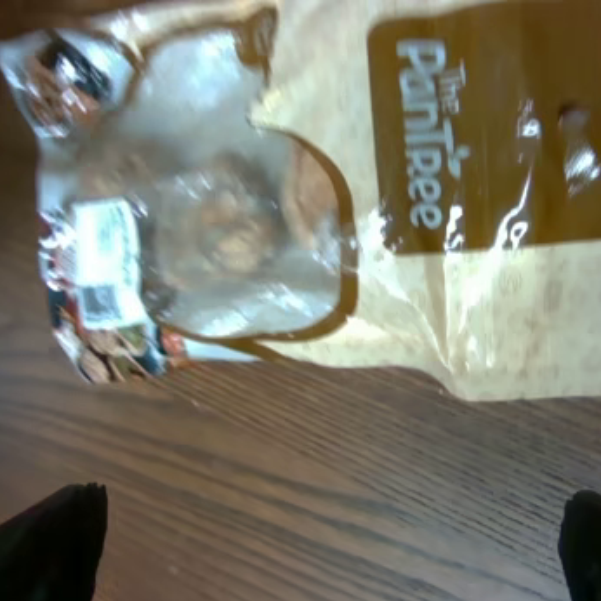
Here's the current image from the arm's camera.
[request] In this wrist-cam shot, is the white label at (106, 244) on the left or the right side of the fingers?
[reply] left
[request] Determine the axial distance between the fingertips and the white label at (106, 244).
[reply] 13.8 centimeters
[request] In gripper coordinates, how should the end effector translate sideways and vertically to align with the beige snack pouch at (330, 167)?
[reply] left: 0.2 centimeters and up: 3.9 centimeters
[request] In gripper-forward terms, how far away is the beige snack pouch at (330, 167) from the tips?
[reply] 10.6 centimeters
